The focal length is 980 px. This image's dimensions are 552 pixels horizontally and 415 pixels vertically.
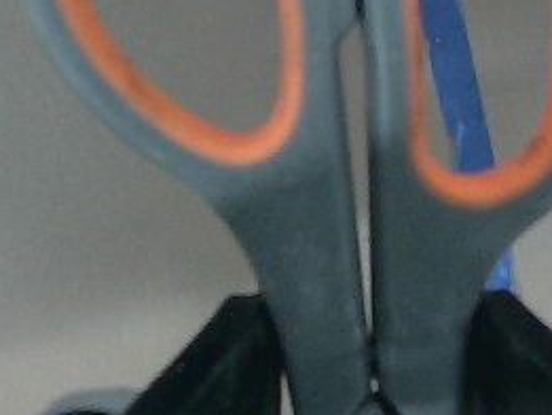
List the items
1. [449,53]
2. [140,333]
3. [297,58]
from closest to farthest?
[297,58]
[449,53]
[140,333]

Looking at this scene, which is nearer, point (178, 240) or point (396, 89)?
point (396, 89)

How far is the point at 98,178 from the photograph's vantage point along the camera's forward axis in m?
0.235

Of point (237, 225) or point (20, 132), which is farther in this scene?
point (20, 132)

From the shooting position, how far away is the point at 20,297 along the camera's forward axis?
0.242 meters

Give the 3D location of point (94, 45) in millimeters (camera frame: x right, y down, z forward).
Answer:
(-27, -24, 141)

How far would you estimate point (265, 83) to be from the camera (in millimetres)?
226

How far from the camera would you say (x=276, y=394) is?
14.1 centimetres

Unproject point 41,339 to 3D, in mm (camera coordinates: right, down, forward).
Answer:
(-57, 32, 245)

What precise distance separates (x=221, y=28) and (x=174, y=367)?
0.117 meters

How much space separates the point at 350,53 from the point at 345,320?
5.9 cm

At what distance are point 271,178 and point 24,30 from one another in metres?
0.118

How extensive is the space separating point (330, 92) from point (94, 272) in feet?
0.418

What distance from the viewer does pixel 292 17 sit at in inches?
5.01

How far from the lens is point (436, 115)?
0.223m

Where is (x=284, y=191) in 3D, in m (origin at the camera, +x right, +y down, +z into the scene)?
(0.001, -0.002, 0.129)

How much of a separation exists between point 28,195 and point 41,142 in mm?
13

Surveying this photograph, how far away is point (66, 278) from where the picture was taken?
24.1 centimetres

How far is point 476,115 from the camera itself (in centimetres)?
22.2

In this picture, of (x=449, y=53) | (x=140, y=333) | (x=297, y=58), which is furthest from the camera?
(x=140, y=333)

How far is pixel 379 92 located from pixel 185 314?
124 mm

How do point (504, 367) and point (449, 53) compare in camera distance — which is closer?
point (504, 367)

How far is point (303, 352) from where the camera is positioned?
136mm
